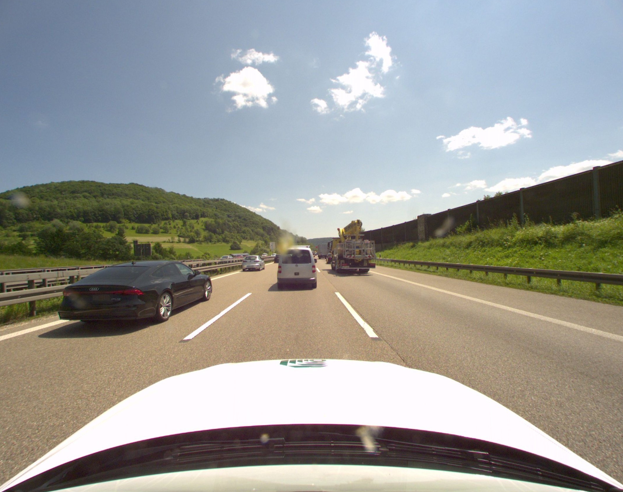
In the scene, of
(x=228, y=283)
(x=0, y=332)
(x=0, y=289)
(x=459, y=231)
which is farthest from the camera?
(x=459, y=231)

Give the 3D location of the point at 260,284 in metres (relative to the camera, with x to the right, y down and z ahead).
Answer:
(-2.56, 1.91, 14.03)

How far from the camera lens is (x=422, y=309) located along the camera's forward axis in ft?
24.7

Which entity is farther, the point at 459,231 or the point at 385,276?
the point at 459,231

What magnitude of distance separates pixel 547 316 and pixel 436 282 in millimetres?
7455

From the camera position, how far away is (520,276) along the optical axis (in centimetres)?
1240

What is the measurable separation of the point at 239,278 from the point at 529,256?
16.8 m

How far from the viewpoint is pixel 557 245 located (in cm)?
1559

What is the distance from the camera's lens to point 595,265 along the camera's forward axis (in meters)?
12.2

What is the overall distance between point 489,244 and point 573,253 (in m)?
7.32

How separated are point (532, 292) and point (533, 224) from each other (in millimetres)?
12070

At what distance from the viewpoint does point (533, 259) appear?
628 inches

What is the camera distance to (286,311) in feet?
24.2

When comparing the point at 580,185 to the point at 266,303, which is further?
the point at 580,185

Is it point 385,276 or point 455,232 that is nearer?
point 385,276

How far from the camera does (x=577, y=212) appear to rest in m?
17.3

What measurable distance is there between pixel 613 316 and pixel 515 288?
4782mm

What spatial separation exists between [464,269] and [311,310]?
12631 mm

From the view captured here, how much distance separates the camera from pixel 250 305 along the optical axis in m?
8.31

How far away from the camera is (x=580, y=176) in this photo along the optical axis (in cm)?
1703

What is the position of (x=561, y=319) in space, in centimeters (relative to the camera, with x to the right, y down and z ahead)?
(530, 154, 625)

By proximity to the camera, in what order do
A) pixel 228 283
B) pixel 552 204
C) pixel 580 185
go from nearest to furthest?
pixel 228 283 → pixel 580 185 → pixel 552 204

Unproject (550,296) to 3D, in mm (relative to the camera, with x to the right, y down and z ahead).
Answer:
(7593, 1587, 9377)
